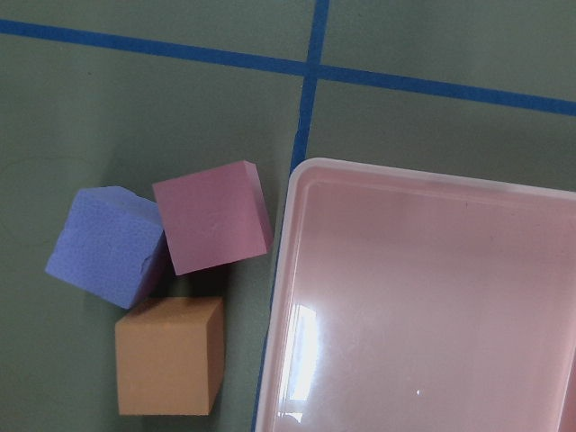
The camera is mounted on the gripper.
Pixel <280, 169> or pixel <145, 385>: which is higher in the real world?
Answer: Pixel <145, 385>.
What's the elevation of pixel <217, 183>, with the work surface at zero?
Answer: 56 mm.
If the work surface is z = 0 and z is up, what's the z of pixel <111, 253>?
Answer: 56 mm.
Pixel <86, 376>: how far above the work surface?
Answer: 0 mm.
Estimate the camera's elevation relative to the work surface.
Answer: 314 mm.
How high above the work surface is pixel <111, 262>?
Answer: 56 mm.
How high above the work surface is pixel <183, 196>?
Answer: 56 mm.
